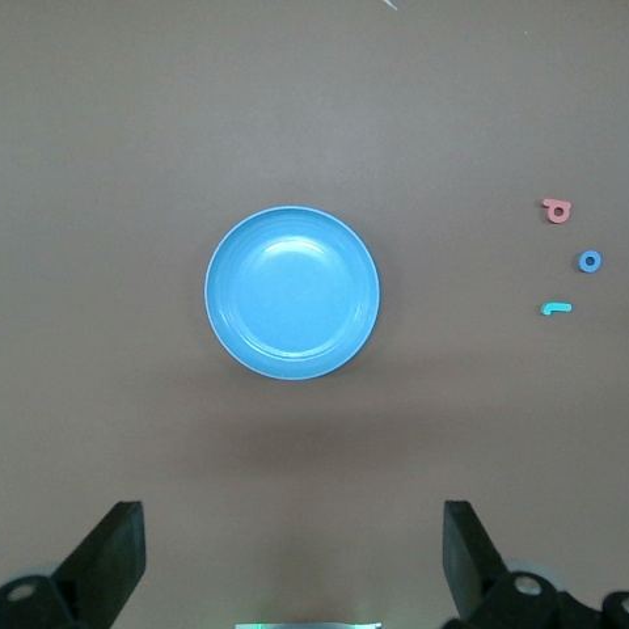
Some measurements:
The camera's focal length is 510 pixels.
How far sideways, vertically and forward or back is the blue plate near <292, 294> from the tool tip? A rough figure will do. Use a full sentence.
Relative to the gripper's fingertips, the blue plate near <292, 294> is positioned 3 centimeters to the left, 5 centimeters up and 44 centimeters forward.
